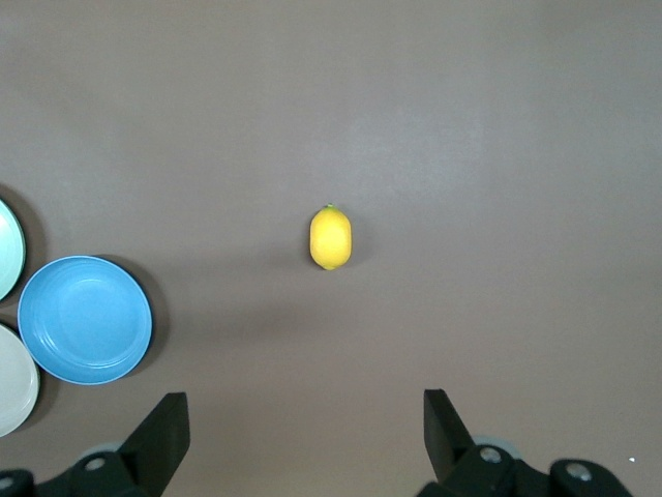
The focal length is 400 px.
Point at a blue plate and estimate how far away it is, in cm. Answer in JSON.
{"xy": [84, 311], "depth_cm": 60.2}
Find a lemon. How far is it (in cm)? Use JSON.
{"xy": [329, 225], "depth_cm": 52.9}
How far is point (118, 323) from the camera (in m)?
0.603
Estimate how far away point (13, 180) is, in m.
0.583
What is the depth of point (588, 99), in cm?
56.7
